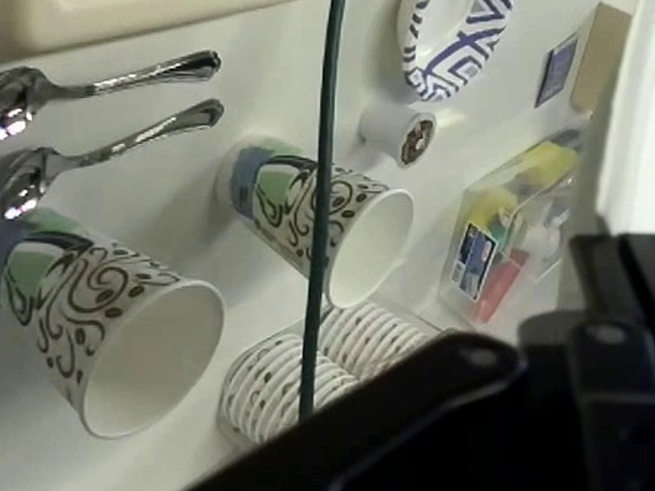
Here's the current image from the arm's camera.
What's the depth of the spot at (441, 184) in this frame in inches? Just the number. 34.6
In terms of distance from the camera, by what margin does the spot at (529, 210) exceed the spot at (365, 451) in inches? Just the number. 35.1
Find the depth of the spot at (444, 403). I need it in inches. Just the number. 4.3
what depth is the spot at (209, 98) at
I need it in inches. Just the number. 21.9
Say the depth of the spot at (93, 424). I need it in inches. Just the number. 17.3
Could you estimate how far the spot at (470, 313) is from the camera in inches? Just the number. 39.4
